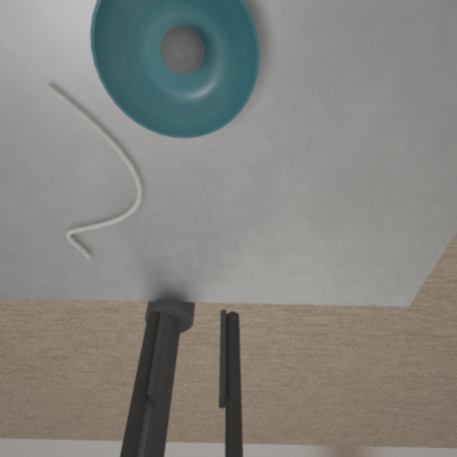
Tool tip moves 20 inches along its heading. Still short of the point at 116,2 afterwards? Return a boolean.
false

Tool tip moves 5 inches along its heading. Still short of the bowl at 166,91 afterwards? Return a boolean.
true

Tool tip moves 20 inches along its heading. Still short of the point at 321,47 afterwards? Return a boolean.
false

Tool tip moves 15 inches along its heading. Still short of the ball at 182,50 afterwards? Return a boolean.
false

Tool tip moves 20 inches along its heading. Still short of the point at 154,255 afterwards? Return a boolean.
false

